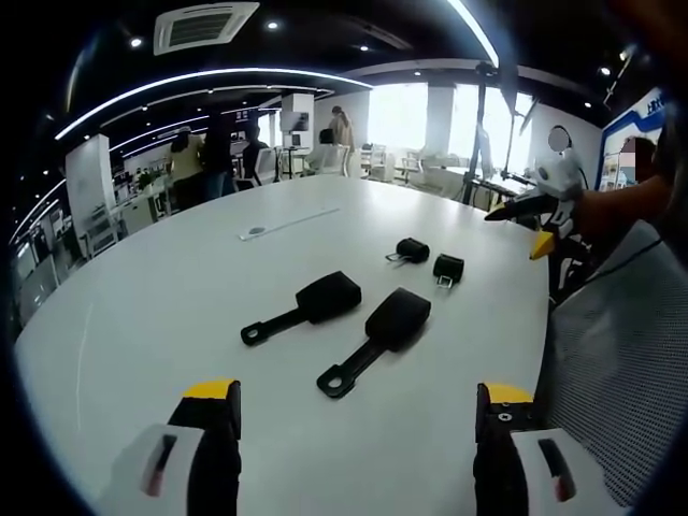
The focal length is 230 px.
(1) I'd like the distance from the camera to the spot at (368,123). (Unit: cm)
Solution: Somewhere near 432.6 cm.
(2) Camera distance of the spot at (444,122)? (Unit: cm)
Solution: 340.1 cm or so.
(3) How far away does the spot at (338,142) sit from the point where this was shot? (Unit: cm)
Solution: About 294.3 cm from the camera.
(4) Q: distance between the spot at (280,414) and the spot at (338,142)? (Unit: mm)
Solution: Somewhere around 3470 mm.
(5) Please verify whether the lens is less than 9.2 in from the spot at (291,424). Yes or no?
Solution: yes
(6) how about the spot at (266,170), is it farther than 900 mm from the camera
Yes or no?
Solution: yes
